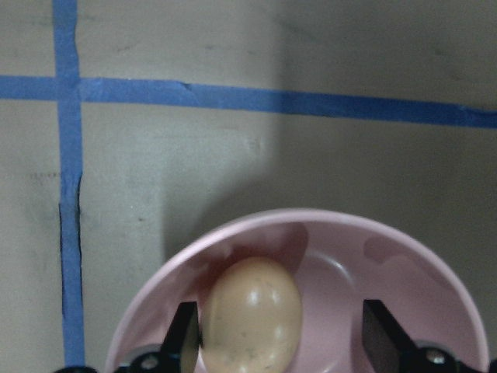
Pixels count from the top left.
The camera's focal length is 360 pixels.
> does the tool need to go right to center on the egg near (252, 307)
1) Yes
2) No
2) No
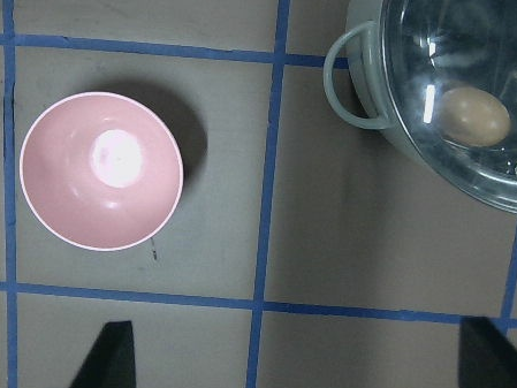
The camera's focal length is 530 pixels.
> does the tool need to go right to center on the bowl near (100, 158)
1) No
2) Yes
1) No
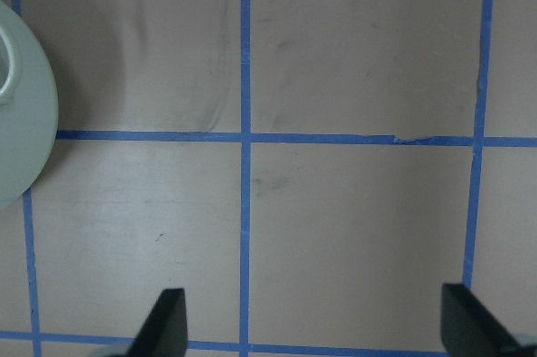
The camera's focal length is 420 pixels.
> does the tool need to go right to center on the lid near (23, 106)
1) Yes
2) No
2) No
